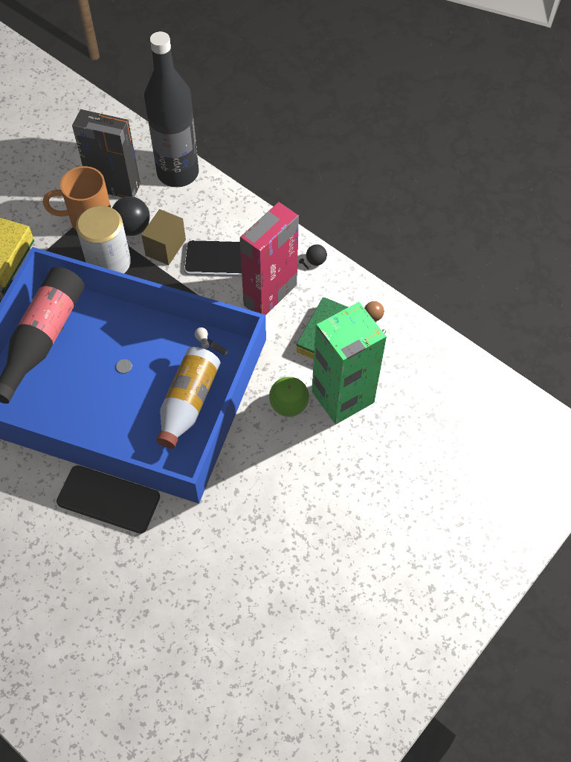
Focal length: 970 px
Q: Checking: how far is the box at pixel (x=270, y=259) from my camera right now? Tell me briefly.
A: About 1.48 m from the camera.
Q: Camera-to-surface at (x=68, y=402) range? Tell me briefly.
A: Somewhere near 1.52 m.
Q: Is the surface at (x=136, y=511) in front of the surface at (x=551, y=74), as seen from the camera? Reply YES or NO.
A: YES
